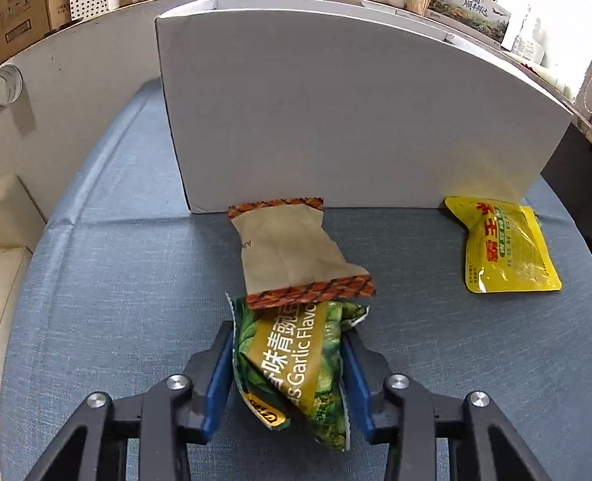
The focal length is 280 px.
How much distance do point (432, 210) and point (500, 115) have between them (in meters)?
0.091

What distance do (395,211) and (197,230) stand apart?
13.3 cm

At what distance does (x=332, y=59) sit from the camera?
0.104 metres

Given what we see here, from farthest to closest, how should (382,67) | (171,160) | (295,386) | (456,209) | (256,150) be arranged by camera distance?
(171,160)
(456,209)
(256,150)
(382,67)
(295,386)

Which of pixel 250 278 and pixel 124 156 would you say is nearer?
pixel 250 278

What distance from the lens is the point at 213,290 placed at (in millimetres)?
140

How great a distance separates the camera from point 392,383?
7.4cm

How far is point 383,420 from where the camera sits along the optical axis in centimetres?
6.4

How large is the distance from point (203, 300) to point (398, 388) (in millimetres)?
102

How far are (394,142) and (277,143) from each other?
0.065 metres

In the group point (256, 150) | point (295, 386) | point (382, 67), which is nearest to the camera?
point (295, 386)

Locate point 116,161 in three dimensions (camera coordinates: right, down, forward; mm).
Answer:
(-155, -71, 201)

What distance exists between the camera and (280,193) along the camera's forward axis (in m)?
0.168

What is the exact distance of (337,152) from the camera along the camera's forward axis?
148 millimetres

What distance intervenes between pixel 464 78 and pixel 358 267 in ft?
0.385

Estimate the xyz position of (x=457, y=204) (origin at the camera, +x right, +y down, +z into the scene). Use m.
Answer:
(0.119, -0.027, 0.181)

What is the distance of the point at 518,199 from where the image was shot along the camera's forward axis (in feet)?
0.654

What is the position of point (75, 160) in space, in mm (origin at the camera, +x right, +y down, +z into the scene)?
(-432, -167, 412)

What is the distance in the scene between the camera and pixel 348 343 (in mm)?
98

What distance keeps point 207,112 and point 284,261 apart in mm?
79

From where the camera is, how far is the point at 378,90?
0.118 meters

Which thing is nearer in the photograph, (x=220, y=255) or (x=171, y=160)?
(x=220, y=255)

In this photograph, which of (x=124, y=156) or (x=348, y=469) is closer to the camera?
(x=348, y=469)
